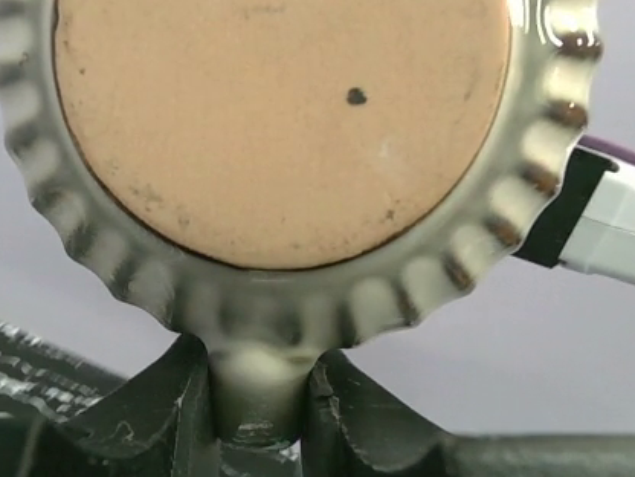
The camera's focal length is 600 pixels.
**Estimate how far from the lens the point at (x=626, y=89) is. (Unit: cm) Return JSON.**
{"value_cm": 62.0}

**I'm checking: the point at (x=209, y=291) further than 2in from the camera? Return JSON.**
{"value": true}

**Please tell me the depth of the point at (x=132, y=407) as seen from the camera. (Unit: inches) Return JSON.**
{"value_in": 3.3}

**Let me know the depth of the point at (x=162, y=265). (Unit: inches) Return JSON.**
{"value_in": 3.2}

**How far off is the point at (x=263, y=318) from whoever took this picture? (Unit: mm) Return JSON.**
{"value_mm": 86}

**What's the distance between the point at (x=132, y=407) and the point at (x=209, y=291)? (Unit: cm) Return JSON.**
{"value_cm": 2.1}

